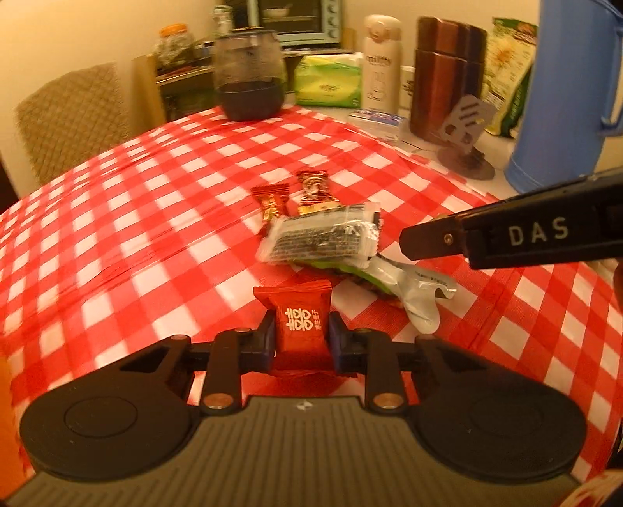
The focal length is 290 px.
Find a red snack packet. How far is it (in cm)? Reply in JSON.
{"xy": [303, 305], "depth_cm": 14.3}
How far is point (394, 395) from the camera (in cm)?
6.1
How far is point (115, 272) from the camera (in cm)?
21.7
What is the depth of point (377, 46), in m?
0.37
